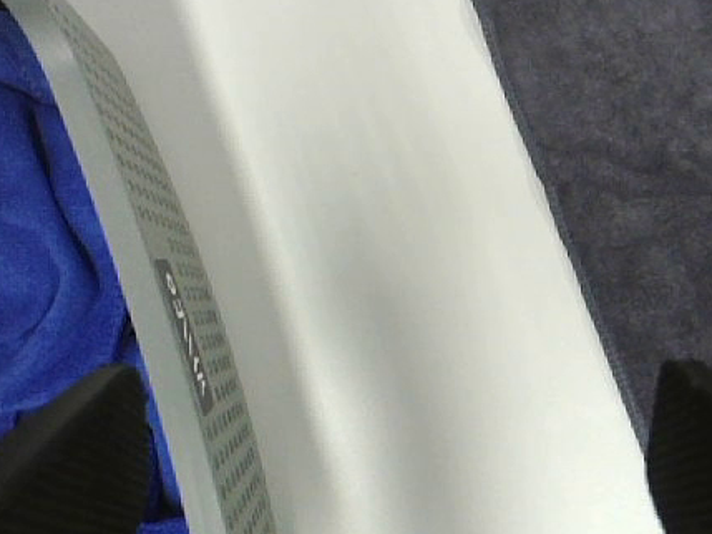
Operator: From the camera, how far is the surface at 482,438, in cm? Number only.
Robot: 39.9
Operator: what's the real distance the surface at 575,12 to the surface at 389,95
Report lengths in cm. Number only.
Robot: 10.5
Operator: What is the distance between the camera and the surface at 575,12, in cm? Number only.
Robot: 40.9
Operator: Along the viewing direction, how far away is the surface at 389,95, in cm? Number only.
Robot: 40.9
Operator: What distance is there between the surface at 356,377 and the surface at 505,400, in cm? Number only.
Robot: 7.3
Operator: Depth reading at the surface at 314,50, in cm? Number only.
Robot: 41.1
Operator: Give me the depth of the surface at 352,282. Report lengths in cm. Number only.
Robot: 40.4
